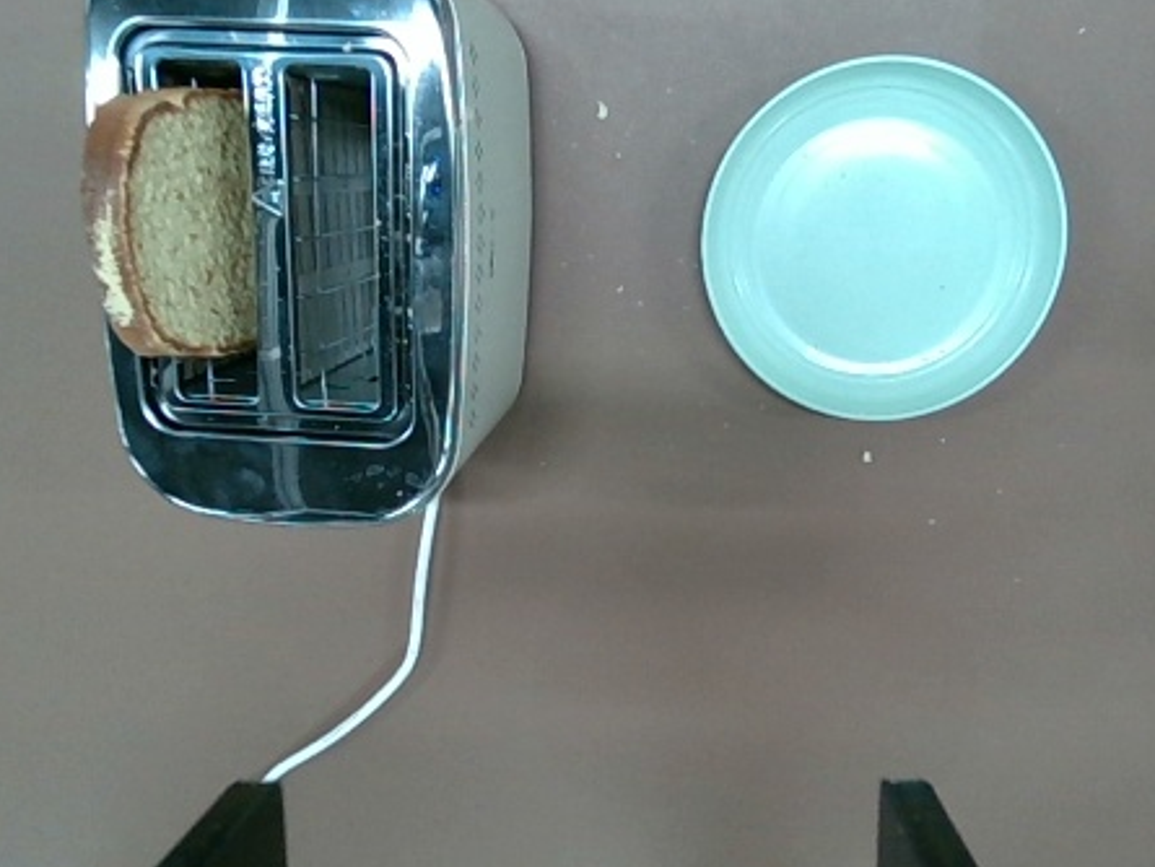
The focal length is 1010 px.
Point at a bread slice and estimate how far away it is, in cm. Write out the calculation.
Location: (164, 162)
Edge pixels: (163, 89), (174, 356)
Size in the image = sqrt((174 - 163)**2 + (356 - 89)**2) = 267 px
Physical size ~ 10.1 cm
Distance from the camera = focal length * physical size / size in the image = 1010 * 10.1 / 267 = 38.2 cm
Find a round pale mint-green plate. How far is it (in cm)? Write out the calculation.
Location: (886, 214)
Edge pixels: (702, 238), (1065, 238)
Size in the image = 1065 - 702 = 363 px
Physical size ~ 19.9 cm
Distance from the camera = focal length * physical size / size in the image = 1010 * 19.9 / 363 = 55.4 cm
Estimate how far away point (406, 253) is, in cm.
40.7
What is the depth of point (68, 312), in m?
0.610
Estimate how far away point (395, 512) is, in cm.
43.9
